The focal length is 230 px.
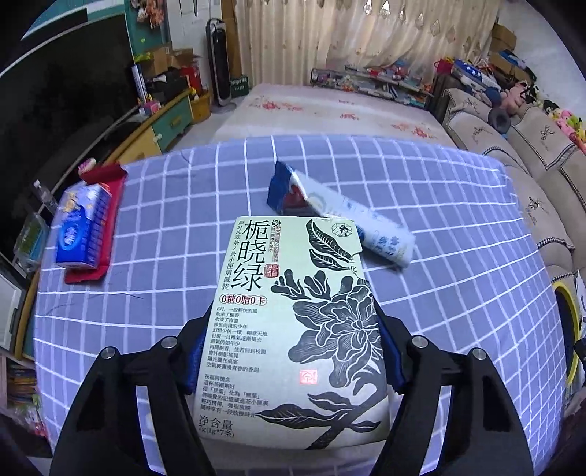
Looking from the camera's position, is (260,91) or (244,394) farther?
(260,91)

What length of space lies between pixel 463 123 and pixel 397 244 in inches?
73.93

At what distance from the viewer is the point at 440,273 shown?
0.501ft

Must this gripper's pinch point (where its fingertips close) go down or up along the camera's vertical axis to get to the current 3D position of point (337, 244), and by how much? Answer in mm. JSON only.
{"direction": "up", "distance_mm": 33}

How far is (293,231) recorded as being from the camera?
122 millimetres

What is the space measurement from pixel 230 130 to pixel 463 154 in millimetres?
1341

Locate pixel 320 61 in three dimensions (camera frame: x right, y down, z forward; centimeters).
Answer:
(31.8, -194.3, 184.6)

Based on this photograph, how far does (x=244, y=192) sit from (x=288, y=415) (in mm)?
163

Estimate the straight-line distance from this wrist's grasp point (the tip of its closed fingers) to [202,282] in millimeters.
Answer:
63

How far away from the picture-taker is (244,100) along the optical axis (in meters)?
1.608

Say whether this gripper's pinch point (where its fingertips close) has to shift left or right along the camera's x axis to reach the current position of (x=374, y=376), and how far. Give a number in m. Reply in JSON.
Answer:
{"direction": "right", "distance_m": 0.031}

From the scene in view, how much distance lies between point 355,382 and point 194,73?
2.228 meters

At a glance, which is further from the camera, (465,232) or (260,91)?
(260,91)

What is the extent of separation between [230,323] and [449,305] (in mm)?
157

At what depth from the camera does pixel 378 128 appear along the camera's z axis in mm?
1345

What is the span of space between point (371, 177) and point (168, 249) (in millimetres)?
186

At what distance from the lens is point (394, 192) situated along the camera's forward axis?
0.191 metres

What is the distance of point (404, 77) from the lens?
1.674 m

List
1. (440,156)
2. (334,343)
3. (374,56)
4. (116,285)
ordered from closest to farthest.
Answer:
(334,343) < (116,285) < (440,156) < (374,56)

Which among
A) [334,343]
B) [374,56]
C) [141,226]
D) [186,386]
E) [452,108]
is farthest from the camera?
[374,56]

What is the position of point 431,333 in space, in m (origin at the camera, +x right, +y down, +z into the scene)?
(0.099, 0.065, 0.127)

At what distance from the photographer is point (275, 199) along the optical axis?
0.168 metres

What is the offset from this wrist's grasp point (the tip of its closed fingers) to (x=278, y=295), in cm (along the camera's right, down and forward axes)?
(-0.5, -1.1, -3.5)

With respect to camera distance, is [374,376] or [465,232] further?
[465,232]

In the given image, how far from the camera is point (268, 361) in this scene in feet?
0.248

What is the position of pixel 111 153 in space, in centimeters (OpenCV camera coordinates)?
(-98.1, -48.2, 87.0)

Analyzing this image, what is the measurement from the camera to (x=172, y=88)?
1243 millimetres
